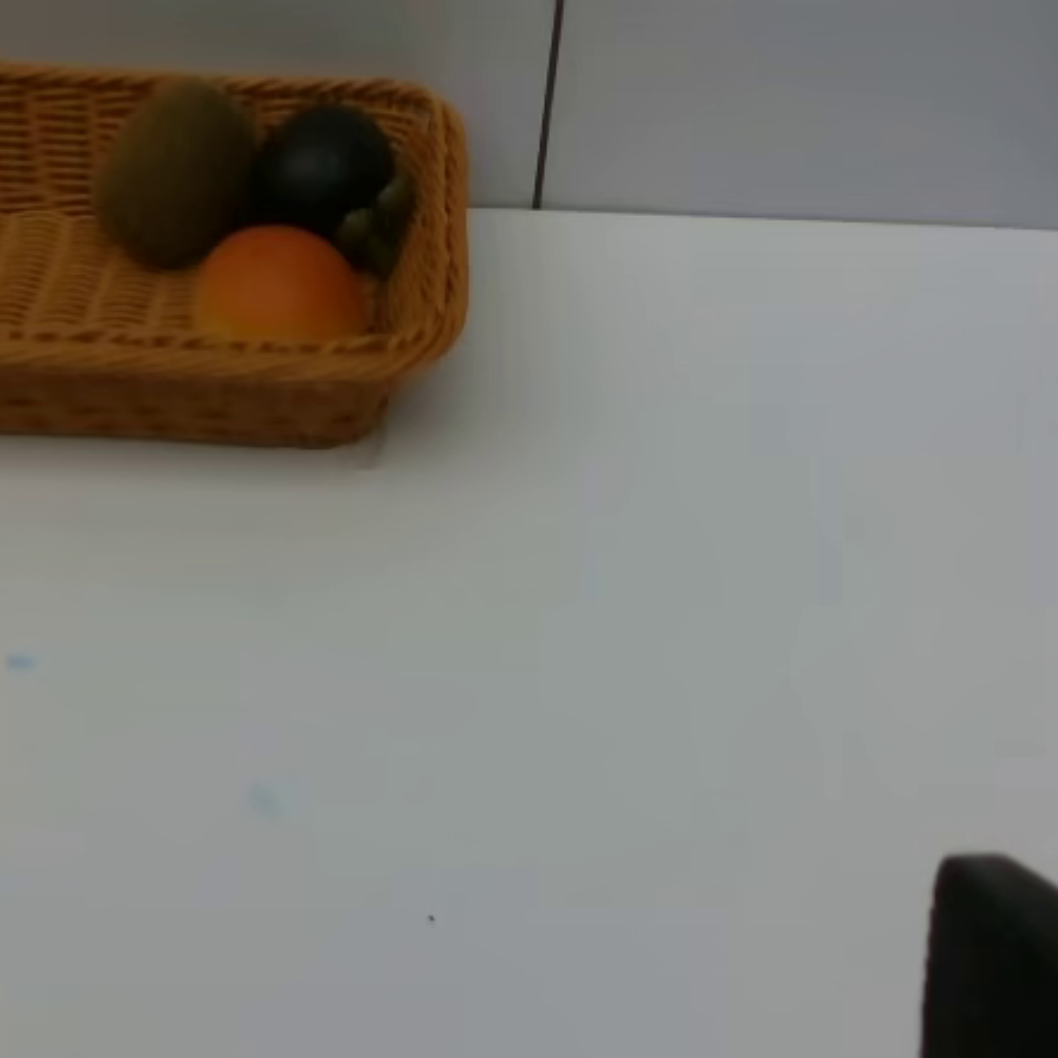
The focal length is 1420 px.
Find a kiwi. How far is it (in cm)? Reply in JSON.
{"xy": [169, 188], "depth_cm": 65.5}
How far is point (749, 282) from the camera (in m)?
0.695
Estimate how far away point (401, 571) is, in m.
0.560
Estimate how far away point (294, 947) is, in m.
0.448
